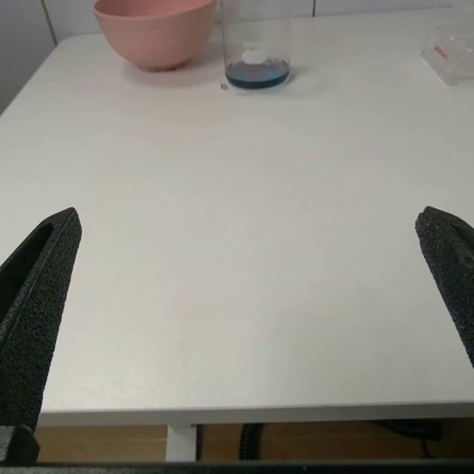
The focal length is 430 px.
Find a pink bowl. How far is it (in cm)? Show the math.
Pixel: (156, 30)
Opposite edges: (105, 35), (209, 35)
Size in the image = 209 - 105 = 104 px
Actual size ~ 11.9 cm
Depth = focal length * actual size / size in the image = 430 * 11.9 / 104 = 49.2 cm
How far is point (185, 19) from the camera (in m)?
0.462
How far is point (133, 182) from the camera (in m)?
0.367
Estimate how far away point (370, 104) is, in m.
0.425
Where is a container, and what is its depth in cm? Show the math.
Pixel: (249, 50)
Opposite edges: (223, 44), (289, 44)
Size in the image = 289 - 223 = 66 px
Actual size ~ 7.1 cm
Depth = focal length * actual size / size in the image = 430 * 7.1 / 66 = 46.3 cm
